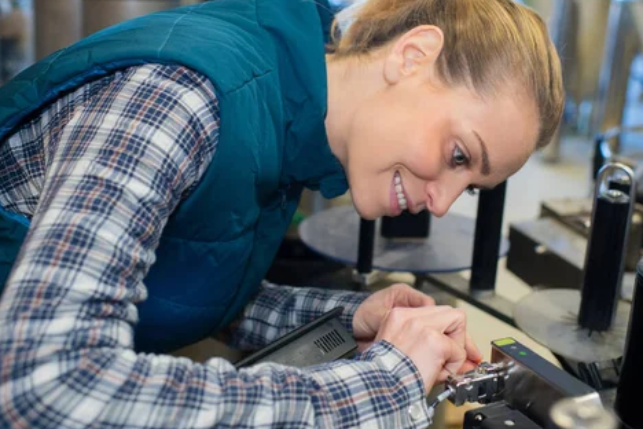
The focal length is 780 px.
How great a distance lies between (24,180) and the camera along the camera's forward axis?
79cm

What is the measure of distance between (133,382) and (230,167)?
223 mm

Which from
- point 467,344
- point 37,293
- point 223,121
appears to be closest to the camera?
point 37,293

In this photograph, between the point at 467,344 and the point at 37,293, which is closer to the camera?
the point at 37,293

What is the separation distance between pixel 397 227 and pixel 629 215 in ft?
1.37

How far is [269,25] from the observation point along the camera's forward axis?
2.84ft

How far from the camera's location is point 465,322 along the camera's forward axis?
84 cm

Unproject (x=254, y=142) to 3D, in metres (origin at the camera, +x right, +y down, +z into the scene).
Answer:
(-0.06, -0.07, 0.76)

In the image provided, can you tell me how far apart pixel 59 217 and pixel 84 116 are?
0.36ft

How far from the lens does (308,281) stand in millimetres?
1517

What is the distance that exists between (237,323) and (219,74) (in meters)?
0.47

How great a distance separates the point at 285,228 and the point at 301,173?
0.31 feet

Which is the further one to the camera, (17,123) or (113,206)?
(17,123)

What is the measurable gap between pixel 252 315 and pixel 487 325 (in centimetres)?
33

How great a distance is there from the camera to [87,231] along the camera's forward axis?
61 centimetres

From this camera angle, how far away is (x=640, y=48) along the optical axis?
159 inches

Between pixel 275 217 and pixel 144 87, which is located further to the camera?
pixel 275 217

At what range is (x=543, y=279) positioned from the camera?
53.1 inches

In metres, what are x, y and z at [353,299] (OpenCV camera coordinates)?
(0.04, 0.11, 1.02)

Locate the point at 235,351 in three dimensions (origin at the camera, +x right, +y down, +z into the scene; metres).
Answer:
(-0.12, 0.20, 1.13)

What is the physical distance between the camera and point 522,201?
312 cm

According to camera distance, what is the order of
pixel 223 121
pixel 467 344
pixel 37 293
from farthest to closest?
pixel 467 344, pixel 223 121, pixel 37 293

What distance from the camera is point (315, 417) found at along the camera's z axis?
0.68 metres
